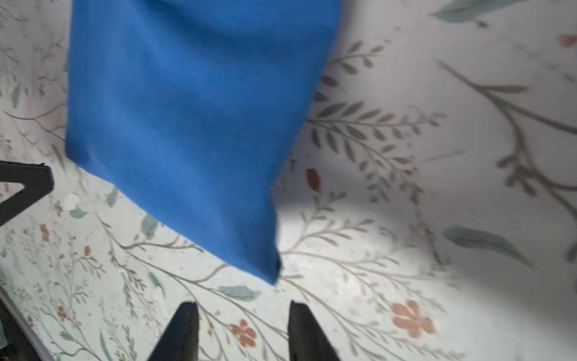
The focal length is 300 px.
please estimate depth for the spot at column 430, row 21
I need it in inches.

about 4.2 in

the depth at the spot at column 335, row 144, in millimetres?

about 130 mm

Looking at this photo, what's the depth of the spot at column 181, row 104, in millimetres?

about 127 mm

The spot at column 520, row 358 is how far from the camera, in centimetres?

about 11.7 cm

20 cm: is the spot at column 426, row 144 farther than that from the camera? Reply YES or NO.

NO

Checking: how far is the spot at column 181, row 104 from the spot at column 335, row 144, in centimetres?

about 7.0 cm

